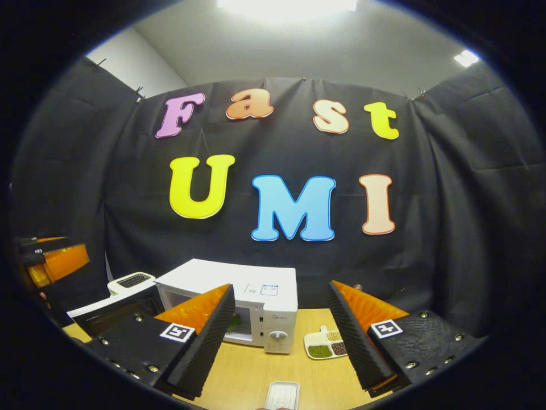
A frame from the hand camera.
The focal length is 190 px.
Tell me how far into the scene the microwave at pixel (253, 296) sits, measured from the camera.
About 403 millimeters.
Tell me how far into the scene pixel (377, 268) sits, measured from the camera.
About 671 millimeters.
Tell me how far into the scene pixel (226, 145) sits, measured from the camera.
About 732 millimeters.
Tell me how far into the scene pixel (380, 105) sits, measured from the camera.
About 740 millimeters.
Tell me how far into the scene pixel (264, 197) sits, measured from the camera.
About 728 millimeters.
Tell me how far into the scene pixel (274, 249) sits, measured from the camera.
About 715 millimeters.
